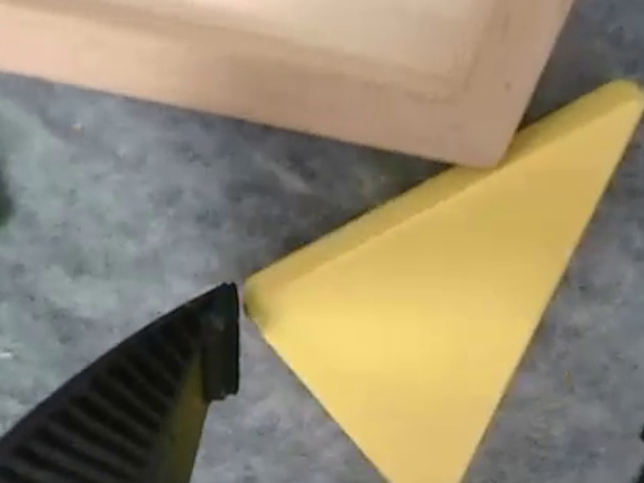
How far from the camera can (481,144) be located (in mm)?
101

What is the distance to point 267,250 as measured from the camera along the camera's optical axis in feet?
0.40

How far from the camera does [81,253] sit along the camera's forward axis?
0.395 feet

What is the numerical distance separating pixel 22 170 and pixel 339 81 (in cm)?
5.4

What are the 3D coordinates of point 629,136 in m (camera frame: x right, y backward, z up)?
(0.044, -0.102, 0.015)

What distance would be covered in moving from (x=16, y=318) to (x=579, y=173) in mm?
99

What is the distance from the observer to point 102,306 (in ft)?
0.42

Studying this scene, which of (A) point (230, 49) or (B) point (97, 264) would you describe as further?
(B) point (97, 264)

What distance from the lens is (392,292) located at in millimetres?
114

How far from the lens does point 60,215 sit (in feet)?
0.38

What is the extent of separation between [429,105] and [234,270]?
0.152 feet

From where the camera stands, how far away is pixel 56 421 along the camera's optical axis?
9.1 centimetres

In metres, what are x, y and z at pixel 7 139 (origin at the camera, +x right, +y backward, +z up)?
(-0.050, -0.108, 0.016)

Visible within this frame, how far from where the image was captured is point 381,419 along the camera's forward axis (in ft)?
0.43

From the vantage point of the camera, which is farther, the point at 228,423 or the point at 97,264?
the point at 228,423

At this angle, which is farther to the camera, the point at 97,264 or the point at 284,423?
the point at 284,423

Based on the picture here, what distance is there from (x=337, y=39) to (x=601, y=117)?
39 mm

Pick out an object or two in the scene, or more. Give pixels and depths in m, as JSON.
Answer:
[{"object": "yellow triangle", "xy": [454, 320], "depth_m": 0.118}]
